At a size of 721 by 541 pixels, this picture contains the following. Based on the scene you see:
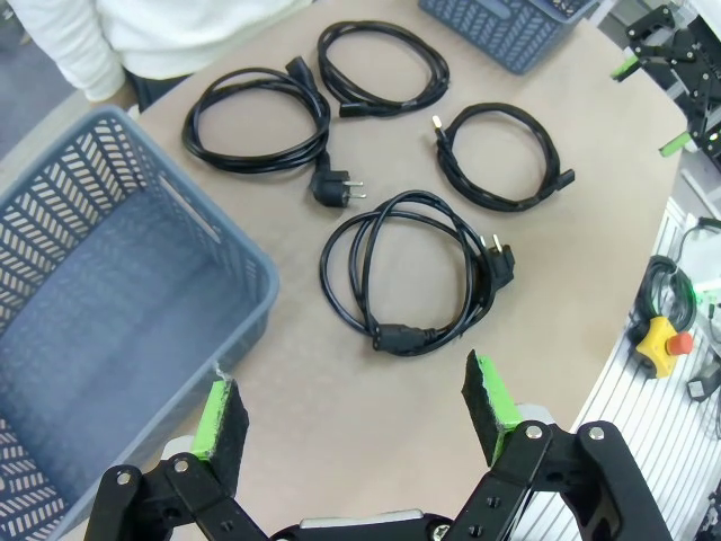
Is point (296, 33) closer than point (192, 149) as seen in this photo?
No

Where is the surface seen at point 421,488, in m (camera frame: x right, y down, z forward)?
(0.055, 0.198, 0.345)

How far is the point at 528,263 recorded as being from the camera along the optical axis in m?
0.432

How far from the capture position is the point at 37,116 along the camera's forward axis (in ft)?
4.158

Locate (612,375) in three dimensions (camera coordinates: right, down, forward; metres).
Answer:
(0.408, 0.162, 0.571)

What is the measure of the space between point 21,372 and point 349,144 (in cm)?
42.9

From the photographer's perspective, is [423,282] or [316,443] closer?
[316,443]

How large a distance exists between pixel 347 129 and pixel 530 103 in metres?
0.274

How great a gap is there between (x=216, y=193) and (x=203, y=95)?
0.124 meters

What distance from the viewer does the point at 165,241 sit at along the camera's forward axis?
365 millimetres

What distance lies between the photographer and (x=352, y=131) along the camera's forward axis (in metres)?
0.440

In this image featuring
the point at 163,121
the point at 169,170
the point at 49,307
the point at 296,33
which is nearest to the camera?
the point at 169,170

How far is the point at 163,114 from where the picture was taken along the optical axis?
407 millimetres

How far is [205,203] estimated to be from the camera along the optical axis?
25.6 centimetres

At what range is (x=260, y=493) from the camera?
1.051 ft

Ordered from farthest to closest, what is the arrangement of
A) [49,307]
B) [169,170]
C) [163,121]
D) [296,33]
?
1. [296,33]
2. [163,121]
3. [49,307]
4. [169,170]

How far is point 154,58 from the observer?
412mm

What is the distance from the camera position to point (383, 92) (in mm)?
465

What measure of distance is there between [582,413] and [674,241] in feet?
1.487

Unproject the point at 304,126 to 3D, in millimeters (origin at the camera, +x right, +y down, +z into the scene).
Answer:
(-65, -166, 431)

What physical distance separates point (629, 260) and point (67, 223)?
65.0cm

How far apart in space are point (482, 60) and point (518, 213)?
250mm
